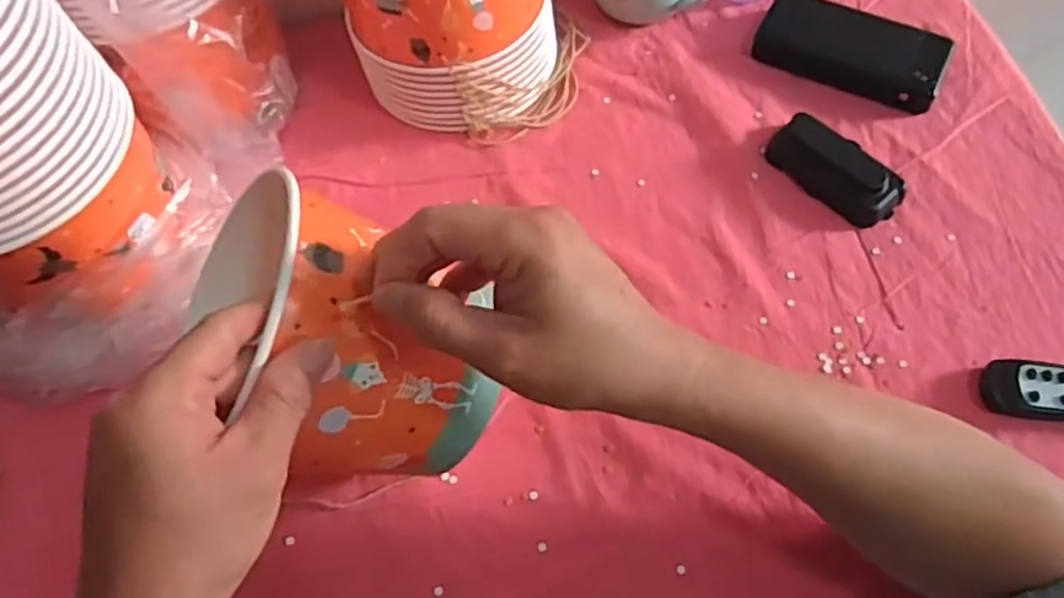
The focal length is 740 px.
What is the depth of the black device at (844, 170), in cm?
57.9
